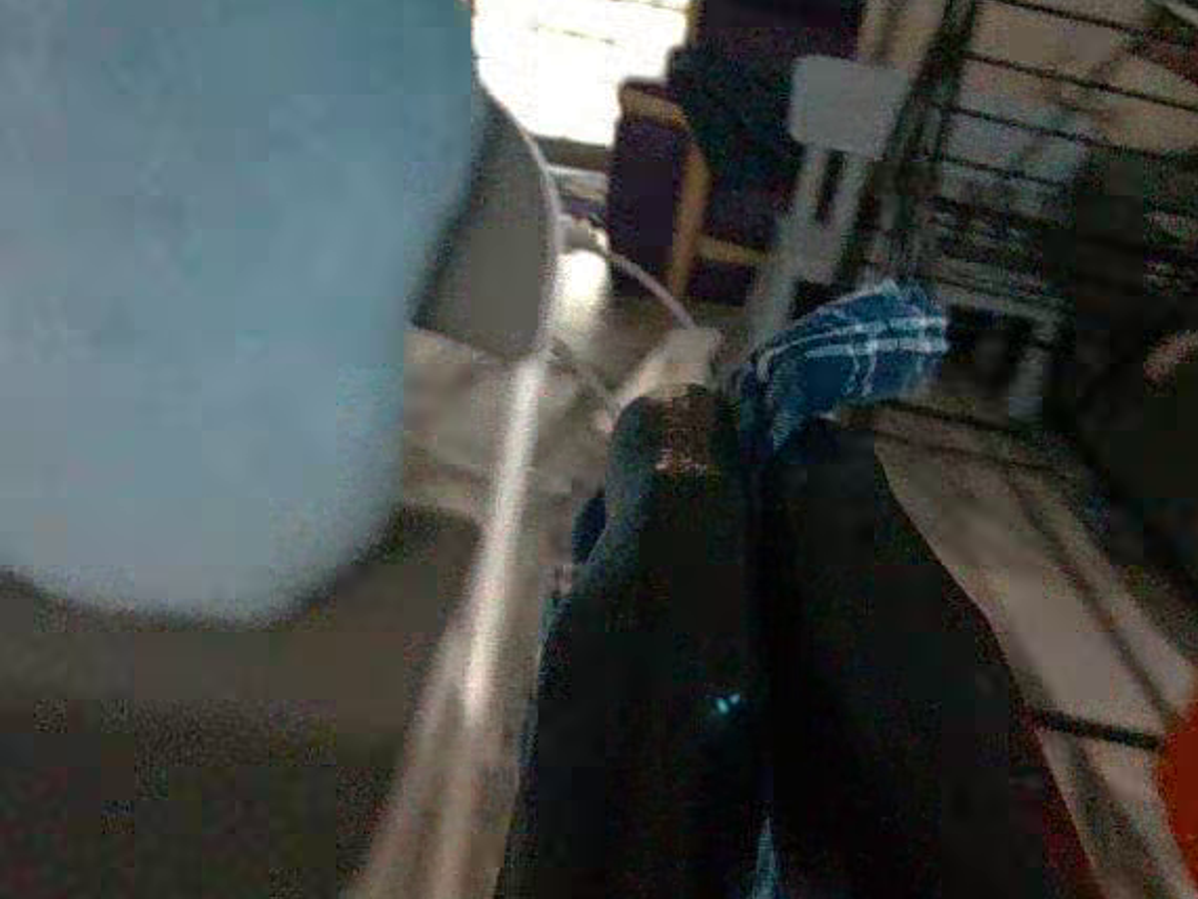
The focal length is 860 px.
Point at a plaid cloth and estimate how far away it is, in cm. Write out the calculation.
Location: (875, 343)
Edge pixels: (738, 412), (941, 312)
Size in pixels = √((941 - 738)² + (412 - 312)²) = 226 px
Physical size ≈ 2.3 cm
Distance from the camera = focal length × physical size / size in pixels = 860 × 2.3 / 226 = 8.8 cm
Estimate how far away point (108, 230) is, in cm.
46.6
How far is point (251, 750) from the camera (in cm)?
44.1
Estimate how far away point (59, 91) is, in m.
0.46
